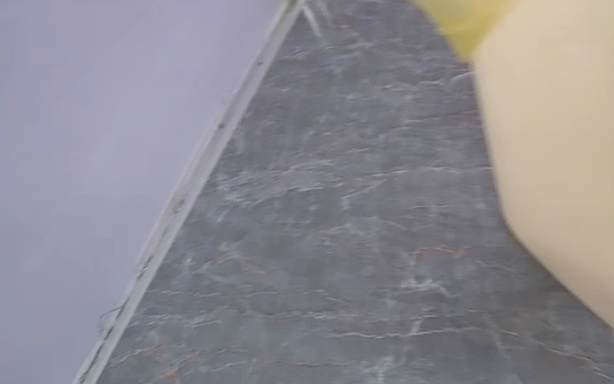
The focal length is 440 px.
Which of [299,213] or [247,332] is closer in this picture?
[247,332]

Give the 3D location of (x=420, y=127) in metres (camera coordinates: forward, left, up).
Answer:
(0.365, -0.094, 0.050)

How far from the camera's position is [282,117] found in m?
0.436

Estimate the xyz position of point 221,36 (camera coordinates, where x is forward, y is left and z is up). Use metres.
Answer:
(0.527, 0.077, 0.147)

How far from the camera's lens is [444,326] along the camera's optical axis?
269mm

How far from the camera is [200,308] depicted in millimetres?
362

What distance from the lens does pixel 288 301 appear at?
33.1 centimetres

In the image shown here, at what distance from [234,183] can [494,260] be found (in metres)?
0.232

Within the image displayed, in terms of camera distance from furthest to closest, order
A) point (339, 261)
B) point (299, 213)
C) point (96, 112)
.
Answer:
point (96, 112), point (299, 213), point (339, 261)

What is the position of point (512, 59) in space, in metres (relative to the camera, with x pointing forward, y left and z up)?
(0.131, -0.063, 0.039)

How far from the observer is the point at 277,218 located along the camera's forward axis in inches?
14.80

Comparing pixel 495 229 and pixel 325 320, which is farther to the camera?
pixel 325 320

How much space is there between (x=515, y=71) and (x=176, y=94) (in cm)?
40.3

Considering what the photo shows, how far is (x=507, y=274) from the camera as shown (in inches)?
10.54

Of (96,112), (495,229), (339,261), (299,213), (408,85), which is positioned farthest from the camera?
(96,112)

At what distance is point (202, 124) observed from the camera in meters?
0.514

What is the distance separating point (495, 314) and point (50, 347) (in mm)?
346

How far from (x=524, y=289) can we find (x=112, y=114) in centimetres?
36.2

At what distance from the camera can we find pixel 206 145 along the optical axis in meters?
0.517

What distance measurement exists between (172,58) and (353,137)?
0.197m

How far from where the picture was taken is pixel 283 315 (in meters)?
0.327

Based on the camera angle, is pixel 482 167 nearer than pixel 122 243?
Yes

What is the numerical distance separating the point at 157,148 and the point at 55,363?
0.611 feet
